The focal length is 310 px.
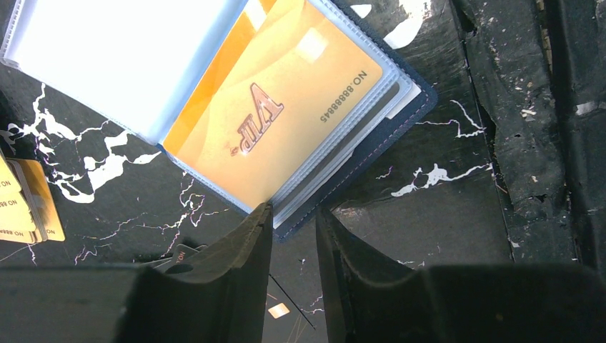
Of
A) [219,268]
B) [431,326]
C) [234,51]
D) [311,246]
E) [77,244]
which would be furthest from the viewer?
[77,244]

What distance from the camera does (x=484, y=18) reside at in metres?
0.122

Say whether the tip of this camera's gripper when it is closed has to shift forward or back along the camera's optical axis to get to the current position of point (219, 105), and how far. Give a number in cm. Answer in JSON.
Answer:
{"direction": "back", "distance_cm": 2.3}

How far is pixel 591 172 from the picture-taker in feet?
0.442

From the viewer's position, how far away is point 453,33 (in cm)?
11.7

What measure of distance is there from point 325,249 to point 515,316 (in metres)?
0.072

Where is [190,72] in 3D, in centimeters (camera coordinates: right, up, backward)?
(-4.3, 4.1, -12.4)

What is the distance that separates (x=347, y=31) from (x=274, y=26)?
0.087 feet

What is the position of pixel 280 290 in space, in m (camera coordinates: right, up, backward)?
(-0.010, -0.068, -0.182)

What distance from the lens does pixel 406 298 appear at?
37mm

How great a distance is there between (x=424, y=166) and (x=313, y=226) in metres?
0.062

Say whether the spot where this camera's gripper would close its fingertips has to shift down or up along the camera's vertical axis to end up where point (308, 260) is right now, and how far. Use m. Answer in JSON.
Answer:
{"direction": "down", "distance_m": 0.030}

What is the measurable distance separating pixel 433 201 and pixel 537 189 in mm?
51

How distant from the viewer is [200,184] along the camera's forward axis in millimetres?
160

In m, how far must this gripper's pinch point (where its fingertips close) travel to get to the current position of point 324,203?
0.016

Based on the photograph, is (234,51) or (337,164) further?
(337,164)

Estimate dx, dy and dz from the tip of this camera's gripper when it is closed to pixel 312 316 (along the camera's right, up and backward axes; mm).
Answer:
(12, -69, -38)

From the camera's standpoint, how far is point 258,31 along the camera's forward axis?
0.112m

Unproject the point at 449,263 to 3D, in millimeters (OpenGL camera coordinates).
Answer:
(79, -46, -159)

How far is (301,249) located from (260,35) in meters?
0.108

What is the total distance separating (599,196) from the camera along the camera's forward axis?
138 mm

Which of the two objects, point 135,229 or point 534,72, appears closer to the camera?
point 534,72

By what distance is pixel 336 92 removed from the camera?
0.390 feet

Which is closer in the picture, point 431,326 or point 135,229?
point 431,326

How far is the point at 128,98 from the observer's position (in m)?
0.131

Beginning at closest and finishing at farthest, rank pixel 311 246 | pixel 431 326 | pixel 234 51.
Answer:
pixel 431 326, pixel 234 51, pixel 311 246

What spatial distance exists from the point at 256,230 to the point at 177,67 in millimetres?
73
